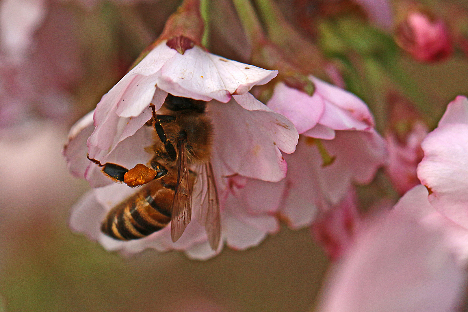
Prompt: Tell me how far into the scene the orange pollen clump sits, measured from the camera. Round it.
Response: about 2 inches

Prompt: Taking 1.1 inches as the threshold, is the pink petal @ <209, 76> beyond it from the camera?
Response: yes

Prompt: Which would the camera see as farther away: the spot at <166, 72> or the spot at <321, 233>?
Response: the spot at <321, 233>

